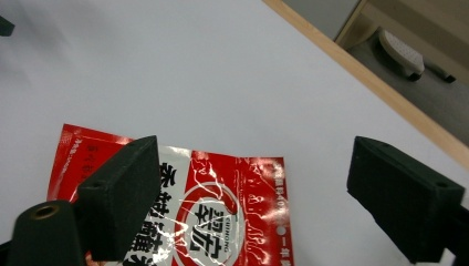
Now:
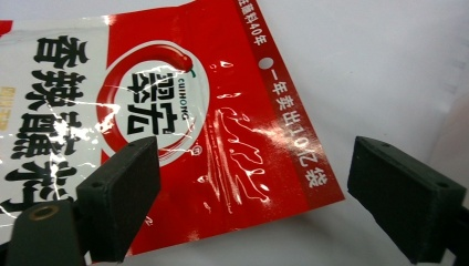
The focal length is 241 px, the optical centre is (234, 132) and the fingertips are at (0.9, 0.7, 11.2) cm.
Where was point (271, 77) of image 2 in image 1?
[281, 242]
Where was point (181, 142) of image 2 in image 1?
out of view
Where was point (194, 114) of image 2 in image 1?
[231, 250]
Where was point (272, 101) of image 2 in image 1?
[278, 260]
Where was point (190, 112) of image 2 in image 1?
[230, 247]
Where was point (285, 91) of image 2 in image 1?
[287, 256]
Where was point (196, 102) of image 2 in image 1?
[234, 241]
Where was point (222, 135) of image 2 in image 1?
out of view
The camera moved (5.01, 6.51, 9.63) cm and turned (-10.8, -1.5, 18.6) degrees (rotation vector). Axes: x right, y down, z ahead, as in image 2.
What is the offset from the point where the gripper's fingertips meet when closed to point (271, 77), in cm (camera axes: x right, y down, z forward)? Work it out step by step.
In image 1: (281, 242)
Lens distortion: small
With the camera's turn undone = (281, 242) rotated by (10.8, 1.5, -18.6) degrees = (309, 172)
Parallax in y = 172 - 77 = 95 px
Pixels from centre = 172 - 132 = 40 px
Depth = (focal length * move down - pixels from centre * move ahead) / parallax = (241 * 6.51 - 40 * 9.63) / 95 = (1568.91 - 385.2) / 95 = 1183.71 / 95 = 12.5 cm
Right of the camera = (x - centre x) * depth / focal length = (271 - 234) * 12.5 / 241 = 1.9 cm
Down from the camera = (y - centre y) * depth / focal length = (77 - 132) * 12.5 / 241 = -2.9 cm
From the fingertips = (right, down, depth) - fingertips = (1.9, -2.9, 12.5) - (0.9, 0.7, 11.2) = (1.0, -3.6, 1.3) cm
Between the fingers? no
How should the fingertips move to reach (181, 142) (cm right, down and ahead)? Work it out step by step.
In image 1: out of view, so can't triangulate
Estimated depth ~ 11.8 cm
Right of the camera = (x - centre x) * depth / focal length = (181 - 234) * 11.8 / 241 = -2.6 cm
Down from the camera = (y - centre y) * depth / focal length = (142 - 132) * 11.8 / 241 = 0.5 cm
From the fingertips = (right, down, depth) - fingertips = (-2.6, 0.5, 11.8) - (0.9, 0.7, 11.2) = (-3.5, -0.2, 0.6) cm
Between the fingers? maybe
